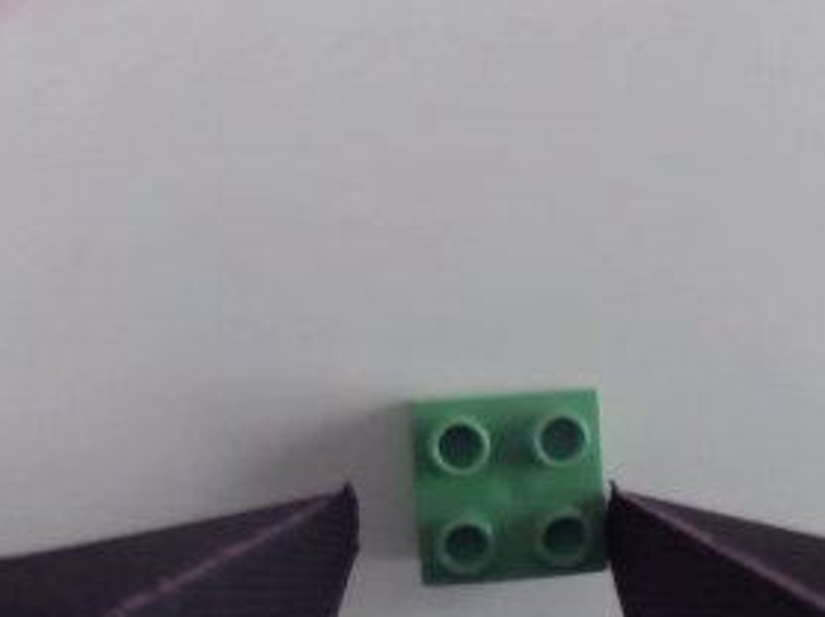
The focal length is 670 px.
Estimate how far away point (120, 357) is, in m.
0.124
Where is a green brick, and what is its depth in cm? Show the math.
Location: (508, 482)
Edge pixels: (415, 494), (604, 481)
Apparent size = √((604 − 415)² + (494 − 481)²) = 189 px
Physical size ≈ 2.9 cm
Depth = focal length × physical size ÷ apparent size = 670 × 2.9 ÷ 189 = 10.3 cm
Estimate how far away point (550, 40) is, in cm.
13.3
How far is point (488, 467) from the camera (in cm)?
10.1
